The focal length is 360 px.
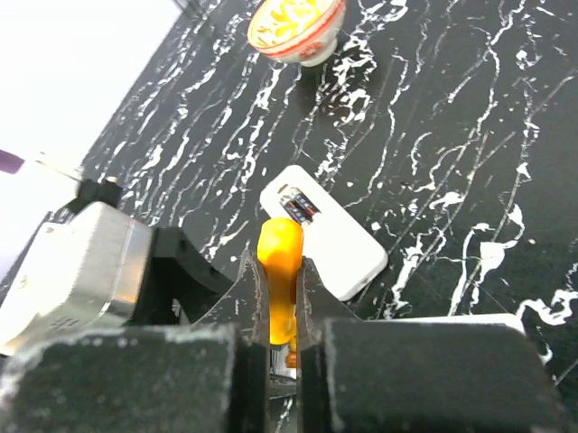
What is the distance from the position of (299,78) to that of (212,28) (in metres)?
0.30

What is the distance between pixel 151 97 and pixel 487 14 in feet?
1.69

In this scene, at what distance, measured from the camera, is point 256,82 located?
1.478 ft

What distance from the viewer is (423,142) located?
0.28 meters

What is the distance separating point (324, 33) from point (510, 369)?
1.219 ft

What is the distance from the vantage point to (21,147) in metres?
0.60

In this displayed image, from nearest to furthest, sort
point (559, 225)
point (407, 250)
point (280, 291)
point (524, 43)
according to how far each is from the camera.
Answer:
point (280, 291), point (559, 225), point (407, 250), point (524, 43)

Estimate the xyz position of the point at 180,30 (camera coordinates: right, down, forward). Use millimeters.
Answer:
(-222, -376, 692)

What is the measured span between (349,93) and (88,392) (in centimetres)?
35.6

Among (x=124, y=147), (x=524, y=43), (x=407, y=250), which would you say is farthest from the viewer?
(x=124, y=147)

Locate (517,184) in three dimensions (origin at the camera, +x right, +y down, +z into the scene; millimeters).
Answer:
(146, -23, 226)

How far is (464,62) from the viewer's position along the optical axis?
11.53 inches

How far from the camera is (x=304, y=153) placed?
343 millimetres

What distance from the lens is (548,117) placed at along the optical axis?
23.5 cm

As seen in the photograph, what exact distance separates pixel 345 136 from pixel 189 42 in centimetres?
46.0

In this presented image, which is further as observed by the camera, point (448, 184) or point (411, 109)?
point (411, 109)

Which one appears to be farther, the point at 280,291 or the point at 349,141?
the point at 349,141

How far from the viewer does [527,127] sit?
240 millimetres

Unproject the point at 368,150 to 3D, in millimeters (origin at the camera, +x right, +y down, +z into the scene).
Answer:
(66, -60, 304)

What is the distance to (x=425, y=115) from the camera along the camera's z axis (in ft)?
0.95

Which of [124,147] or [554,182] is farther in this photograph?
[124,147]

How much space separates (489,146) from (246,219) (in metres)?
0.21

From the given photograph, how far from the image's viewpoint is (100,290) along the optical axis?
0.367 feet
